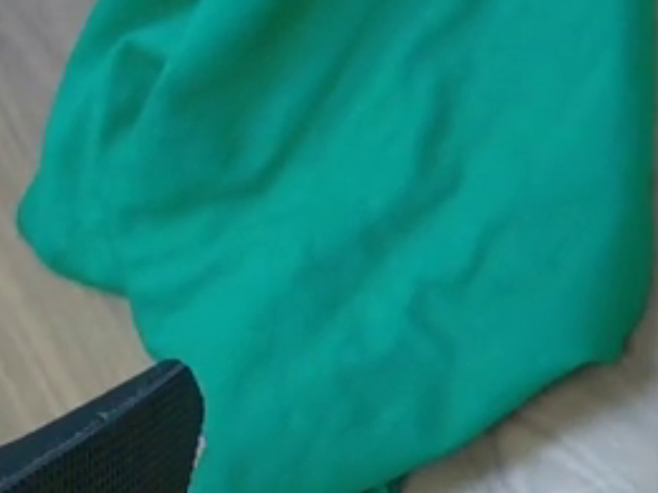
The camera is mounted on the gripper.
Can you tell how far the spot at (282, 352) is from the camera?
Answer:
11.0 in
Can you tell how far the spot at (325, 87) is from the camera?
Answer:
12.0 in
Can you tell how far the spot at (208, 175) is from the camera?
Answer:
12.1 in
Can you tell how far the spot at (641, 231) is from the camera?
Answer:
10.2 in
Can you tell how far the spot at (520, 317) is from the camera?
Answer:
10.2 in
